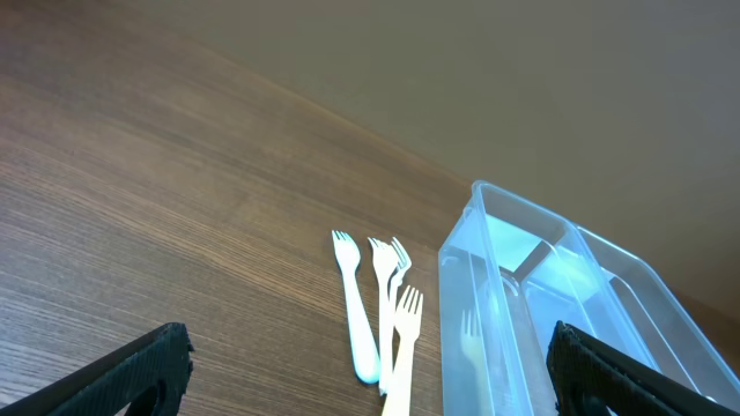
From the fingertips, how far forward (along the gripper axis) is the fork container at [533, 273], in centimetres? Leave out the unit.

31.3

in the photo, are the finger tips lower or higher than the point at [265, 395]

higher

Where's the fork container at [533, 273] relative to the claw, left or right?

right

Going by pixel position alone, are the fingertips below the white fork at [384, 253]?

yes

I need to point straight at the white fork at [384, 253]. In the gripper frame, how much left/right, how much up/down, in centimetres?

1.3 right, 13.1 down

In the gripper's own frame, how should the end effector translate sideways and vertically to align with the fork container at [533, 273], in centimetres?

20.2 right, 20.4 down

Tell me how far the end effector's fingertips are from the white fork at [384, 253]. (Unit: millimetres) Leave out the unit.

278

